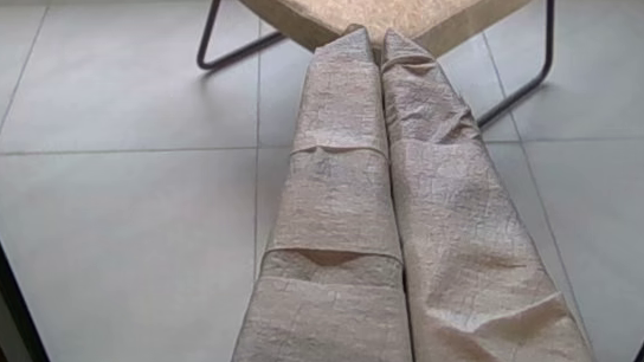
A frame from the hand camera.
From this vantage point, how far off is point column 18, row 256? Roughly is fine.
The camera is 151 cm from point column 18, row 256.
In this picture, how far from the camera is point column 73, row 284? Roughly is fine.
About 147 cm from the camera.
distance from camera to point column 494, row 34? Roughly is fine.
Estimated at 198 cm.
